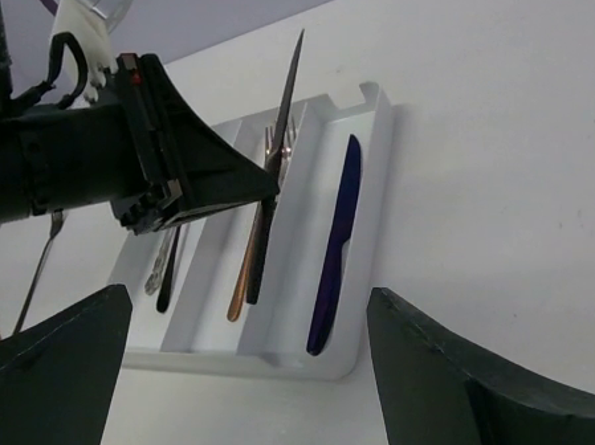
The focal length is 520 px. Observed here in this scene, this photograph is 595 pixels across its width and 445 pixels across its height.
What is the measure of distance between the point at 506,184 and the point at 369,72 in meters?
0.22

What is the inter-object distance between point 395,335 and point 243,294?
33.7 centimetres

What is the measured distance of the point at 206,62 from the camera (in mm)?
754

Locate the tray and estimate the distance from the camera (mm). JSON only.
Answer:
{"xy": [227, 362], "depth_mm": 387}

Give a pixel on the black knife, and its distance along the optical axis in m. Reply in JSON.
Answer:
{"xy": [284, 109], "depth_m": 0.525}

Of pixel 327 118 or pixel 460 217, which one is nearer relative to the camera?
pixel 460 217

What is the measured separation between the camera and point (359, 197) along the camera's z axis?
40.7cm

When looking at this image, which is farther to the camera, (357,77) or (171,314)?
(357,77)

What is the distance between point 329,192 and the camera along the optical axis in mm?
466

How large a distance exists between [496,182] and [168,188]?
0.24 m

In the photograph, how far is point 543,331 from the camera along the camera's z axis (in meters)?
0.31

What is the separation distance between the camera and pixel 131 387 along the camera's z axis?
452mm

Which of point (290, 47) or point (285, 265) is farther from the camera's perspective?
point (290, 47)

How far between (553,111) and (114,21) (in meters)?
0.32

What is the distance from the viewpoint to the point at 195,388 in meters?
0.42

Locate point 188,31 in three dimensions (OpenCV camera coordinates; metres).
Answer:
(-0.162, -0.284, 0.768)

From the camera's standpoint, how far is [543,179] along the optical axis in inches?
14.61

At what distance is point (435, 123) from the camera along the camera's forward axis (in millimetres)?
453

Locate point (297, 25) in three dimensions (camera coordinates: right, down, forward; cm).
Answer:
(-0.1, -25.5, 67.9)
